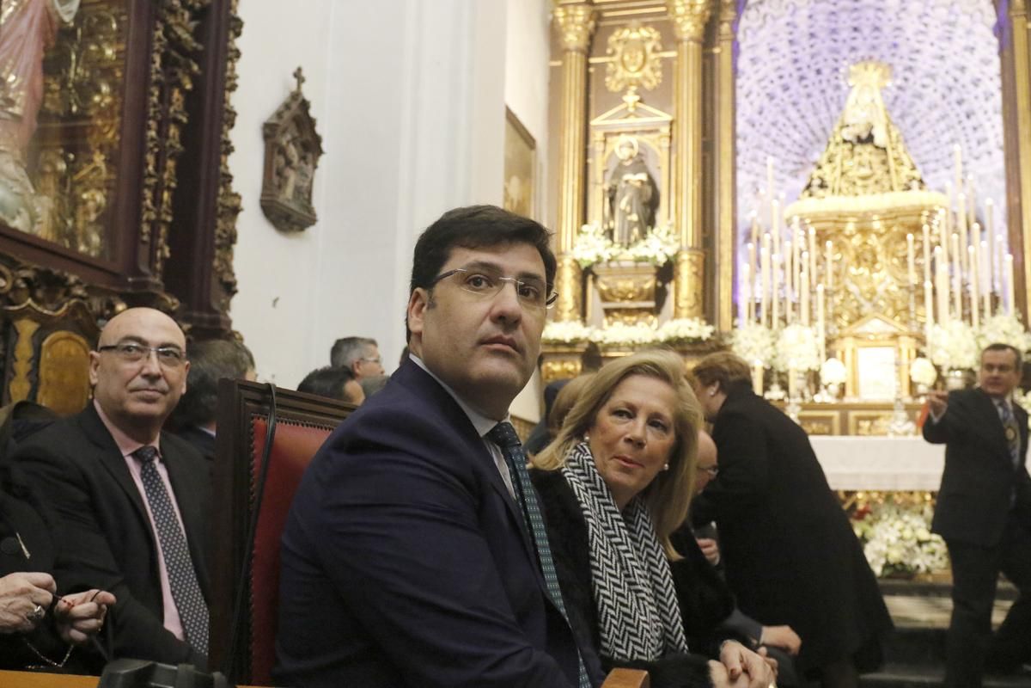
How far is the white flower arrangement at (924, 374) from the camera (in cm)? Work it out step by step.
Endpoints: (923, 356), (923, 387)
Real span ≈ 27.1 cm
Span in pixels = 387 - 356 = 31 px
Focal length ≈ 1090 px
Distance from the camera = focal length × real span / span in pixels = 1090 × 27.1 / 31 = 952.9 cm
